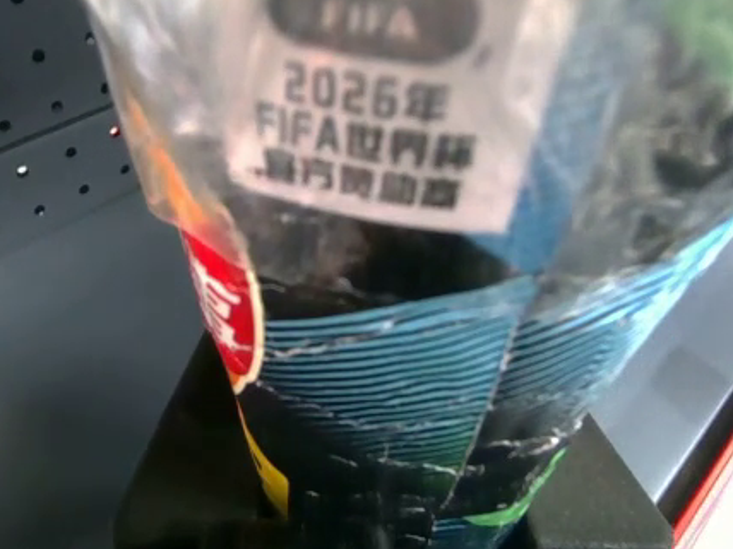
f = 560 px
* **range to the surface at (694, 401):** 28.0 cm.
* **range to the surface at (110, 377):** 22.2 cm.
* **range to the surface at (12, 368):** 21.1 cm.
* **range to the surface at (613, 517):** 7.4 cm.
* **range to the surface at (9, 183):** 22.0 cm.
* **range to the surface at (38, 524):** 18.1 cm.
